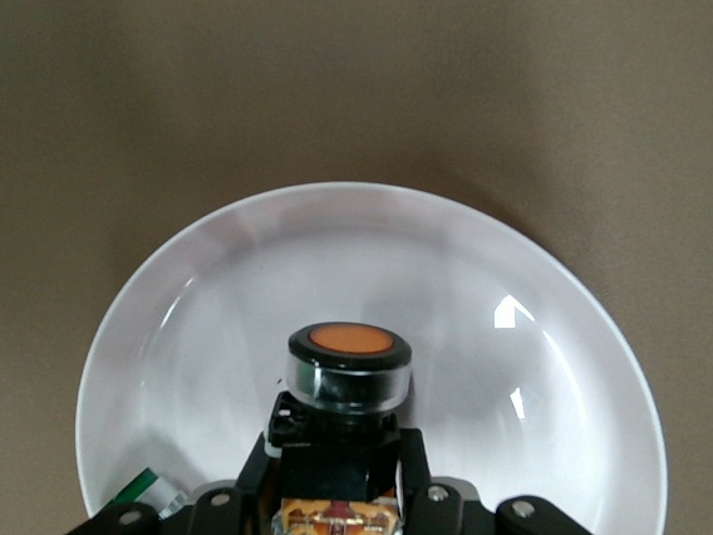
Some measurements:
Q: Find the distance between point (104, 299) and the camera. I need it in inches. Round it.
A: Approx. 7 in
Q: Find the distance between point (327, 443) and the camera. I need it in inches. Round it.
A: Approx. 5 in
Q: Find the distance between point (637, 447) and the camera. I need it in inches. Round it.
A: Approx. 5 in
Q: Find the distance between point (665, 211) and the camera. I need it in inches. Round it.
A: Approx. 5 in
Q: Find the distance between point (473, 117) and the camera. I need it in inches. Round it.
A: Approx. 6 in
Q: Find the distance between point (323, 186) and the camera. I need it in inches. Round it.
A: Approx. 5 in
